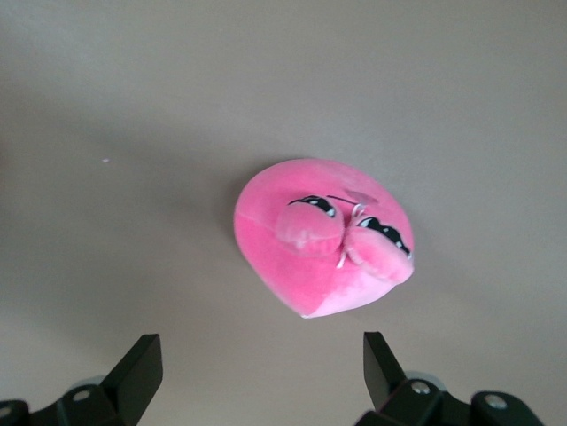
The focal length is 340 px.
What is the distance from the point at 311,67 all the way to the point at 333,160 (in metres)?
0.11

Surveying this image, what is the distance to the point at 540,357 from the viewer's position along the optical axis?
448 millimetres

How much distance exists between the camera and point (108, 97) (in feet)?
1.34

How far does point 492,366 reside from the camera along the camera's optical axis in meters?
0.45

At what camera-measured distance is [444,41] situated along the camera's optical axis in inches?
15.31

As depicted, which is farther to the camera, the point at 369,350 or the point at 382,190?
the point at 382,190

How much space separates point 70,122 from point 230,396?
41.2 cm

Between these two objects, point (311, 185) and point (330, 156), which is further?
point (330, 156)

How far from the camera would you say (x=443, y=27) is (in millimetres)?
387

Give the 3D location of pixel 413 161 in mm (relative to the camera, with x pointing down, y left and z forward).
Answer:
(-63, -154, 412)

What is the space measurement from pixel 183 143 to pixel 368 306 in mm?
310

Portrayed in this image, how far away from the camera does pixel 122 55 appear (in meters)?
0.40

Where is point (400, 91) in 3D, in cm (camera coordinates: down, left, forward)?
(-14.3, -13.5, 39.9)

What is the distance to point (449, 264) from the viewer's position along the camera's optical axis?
43.1 centimetres

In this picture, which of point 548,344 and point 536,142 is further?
point 548,344

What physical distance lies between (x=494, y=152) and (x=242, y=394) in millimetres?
451

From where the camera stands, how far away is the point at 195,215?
0.43 metres

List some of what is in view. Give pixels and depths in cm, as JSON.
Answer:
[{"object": "toy", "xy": [318, 235], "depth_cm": 23.5}]
